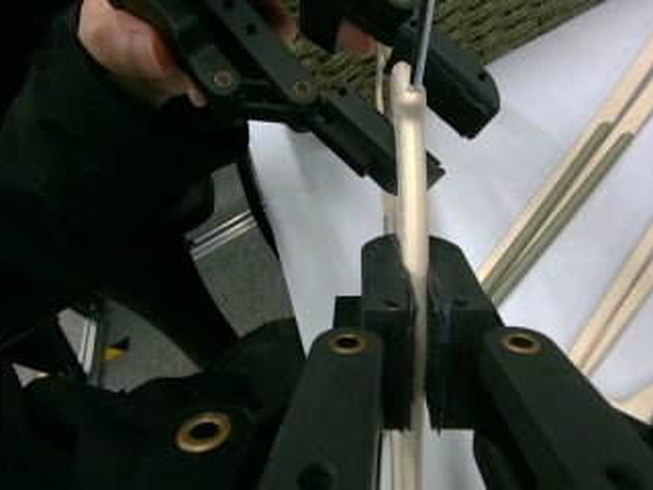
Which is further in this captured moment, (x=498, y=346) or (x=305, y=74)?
(x=305, y=74)

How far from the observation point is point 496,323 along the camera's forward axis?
7.8cm

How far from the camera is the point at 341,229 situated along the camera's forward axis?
29.4 cm

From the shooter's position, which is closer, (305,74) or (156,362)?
(305,74)

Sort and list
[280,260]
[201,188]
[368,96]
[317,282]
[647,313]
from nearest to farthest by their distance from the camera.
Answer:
[647,313] → [317,282] → [280,260] → [368,96] → [201,188]

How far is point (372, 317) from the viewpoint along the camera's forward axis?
0.08 metres

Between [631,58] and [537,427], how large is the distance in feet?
1.03

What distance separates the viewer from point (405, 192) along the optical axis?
0.292ft

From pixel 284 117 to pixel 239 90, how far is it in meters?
0.01

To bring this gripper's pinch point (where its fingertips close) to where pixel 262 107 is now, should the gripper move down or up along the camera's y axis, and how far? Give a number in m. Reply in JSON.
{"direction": "up", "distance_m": 0.049}

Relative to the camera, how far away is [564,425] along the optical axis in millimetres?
52

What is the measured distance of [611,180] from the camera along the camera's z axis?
0.737 feet

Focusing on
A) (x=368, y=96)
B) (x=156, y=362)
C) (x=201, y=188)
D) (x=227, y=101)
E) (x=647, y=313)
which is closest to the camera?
(x=227, y=101)

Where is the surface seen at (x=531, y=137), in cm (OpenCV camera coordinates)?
(13.0, -6.8, 26.9)

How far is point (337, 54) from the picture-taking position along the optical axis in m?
0.31

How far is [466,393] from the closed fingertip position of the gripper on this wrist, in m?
0.04

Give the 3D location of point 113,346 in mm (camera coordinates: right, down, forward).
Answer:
(-732, 350, 1598)

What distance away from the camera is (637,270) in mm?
188

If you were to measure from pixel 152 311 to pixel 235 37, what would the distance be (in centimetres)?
38.1

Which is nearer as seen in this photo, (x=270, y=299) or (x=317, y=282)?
(x=317, y=282)

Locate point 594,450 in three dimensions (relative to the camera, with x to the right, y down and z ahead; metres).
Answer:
(0.031, 0.024, 0.048)

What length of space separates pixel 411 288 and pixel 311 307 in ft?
0.60

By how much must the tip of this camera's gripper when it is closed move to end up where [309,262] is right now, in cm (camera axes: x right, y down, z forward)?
(-3.0, 0.3, 17.8)

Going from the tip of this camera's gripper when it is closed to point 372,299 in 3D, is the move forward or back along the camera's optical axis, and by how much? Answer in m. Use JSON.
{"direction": "back", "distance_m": 0.029}

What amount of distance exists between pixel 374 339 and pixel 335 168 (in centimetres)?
27.6

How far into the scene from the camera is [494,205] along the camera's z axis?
9.83 inches

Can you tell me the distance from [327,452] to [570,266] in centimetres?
19.6
